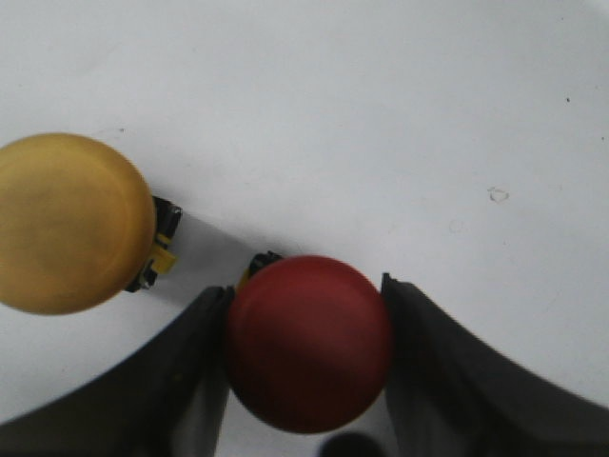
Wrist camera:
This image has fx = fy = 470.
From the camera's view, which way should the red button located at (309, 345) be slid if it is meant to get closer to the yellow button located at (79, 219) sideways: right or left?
left
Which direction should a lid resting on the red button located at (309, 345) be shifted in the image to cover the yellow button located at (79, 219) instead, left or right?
left
